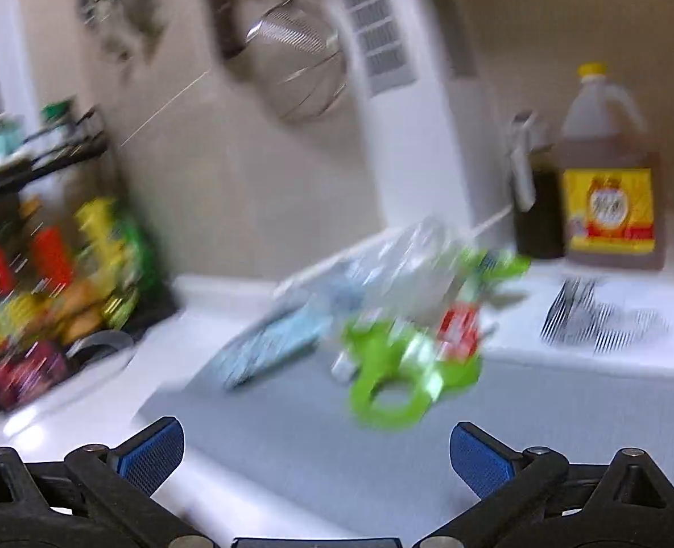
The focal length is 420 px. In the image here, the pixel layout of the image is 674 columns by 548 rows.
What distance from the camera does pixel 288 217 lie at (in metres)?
0.533

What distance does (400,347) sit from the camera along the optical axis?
1.111 feet

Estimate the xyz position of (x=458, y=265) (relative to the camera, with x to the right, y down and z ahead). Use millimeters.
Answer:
(103, -9, 355)

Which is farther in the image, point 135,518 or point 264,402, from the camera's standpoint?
point 264,402

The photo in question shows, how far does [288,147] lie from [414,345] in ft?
1.039

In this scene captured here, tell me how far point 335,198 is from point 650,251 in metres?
0.422

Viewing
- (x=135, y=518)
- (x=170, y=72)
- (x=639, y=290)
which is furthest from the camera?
(x=170, y=72)

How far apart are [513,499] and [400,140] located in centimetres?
56.6

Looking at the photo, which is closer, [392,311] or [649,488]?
[649,488]

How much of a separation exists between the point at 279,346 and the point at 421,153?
329 mm

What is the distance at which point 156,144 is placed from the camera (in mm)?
594

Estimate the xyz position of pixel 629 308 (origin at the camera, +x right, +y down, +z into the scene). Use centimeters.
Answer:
(27.3, 2.4, 33.0)

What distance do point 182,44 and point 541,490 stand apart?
567mm

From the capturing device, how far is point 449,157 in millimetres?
541

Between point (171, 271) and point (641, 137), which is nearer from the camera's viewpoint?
point (641, 137)

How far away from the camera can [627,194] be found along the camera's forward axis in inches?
16.24

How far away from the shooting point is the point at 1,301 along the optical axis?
519 millimetres

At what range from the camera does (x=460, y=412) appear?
291 millimetres

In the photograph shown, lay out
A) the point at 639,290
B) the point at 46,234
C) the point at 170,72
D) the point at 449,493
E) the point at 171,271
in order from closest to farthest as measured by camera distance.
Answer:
the point at 449,493, the point at 639,290, the point at 170,72, the point at 46,234, the point at 171,271

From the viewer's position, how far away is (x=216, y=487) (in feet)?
0.918

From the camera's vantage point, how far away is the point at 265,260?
20.30 inches

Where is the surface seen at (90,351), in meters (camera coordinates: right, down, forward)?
(-0.399, 0.117, 0.602)

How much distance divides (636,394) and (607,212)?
0.279 metres
